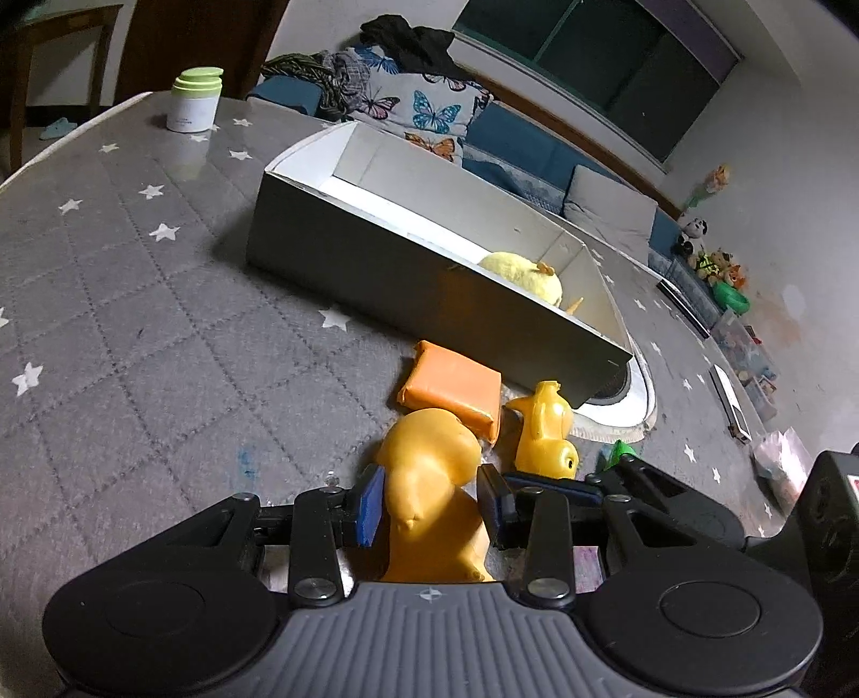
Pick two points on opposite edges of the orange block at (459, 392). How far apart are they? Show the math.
Actual size ≈ 5.7 cm
Endpoints: (410, 371), (501, 410)
Size in the image = √((501 - 410)² + (410 - 371)²) = 99 px
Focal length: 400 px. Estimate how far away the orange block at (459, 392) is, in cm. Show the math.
Distance from the camera = focal length · actual size / size in the image = 400 · 5.7 / 99 = 23.0 cm
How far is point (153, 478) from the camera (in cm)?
13.9
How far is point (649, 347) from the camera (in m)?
0.48
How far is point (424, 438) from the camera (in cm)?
14.9
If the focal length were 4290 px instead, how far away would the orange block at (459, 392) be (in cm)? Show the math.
Distance from the camera = focal length · actual size / size in the image = 4290 · 5.7 / 99 = 247.0 cm
